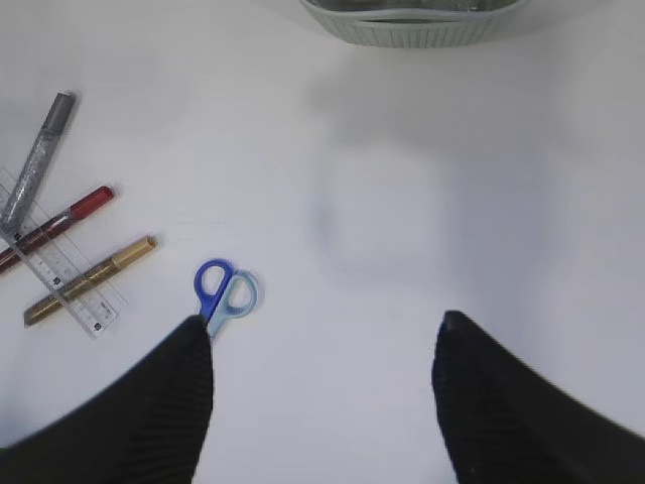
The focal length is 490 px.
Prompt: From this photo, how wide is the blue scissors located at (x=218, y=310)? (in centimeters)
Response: 4.7 centimeters

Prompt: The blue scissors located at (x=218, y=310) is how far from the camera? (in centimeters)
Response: 38.4 centimeters

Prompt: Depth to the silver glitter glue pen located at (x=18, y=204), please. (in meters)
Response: 0.412 meters

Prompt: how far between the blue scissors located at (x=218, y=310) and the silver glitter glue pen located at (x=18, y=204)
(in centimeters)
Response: 19.2 centimeters

